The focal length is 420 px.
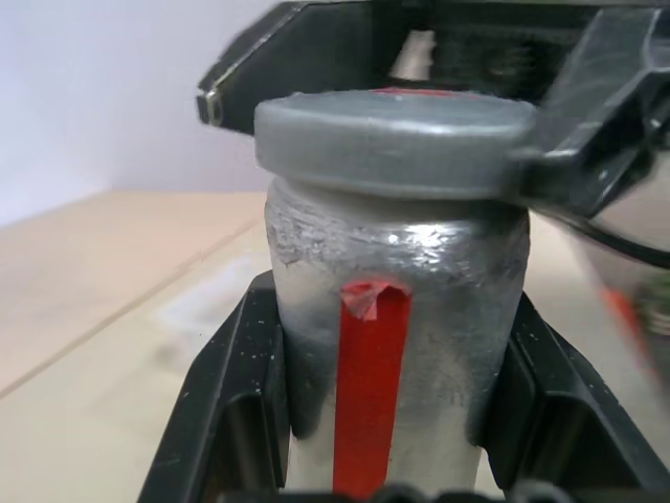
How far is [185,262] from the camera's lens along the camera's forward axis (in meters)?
0.414

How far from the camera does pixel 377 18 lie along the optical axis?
0.094m

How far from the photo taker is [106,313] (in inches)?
12.80

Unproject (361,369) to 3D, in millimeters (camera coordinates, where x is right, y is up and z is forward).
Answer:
(4, -17, 60)

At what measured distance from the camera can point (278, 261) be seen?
64 mm

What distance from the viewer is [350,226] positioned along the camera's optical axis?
56 millimetres

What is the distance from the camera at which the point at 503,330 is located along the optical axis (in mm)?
63

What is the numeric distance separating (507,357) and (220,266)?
0.358 metres

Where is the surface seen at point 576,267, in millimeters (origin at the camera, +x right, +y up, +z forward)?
(208, -13, 354)

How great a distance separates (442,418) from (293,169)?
4.5 centimetres

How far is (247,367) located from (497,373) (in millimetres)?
40

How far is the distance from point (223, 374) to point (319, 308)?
0.017 metres

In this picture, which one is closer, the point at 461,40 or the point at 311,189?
the point at 311,189

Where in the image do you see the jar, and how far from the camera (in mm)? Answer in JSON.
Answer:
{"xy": [399, 315], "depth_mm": 56}

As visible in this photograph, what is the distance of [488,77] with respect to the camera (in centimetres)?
9.1

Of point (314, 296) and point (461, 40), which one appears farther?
point (461, 40)

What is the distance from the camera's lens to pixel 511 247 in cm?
5.8
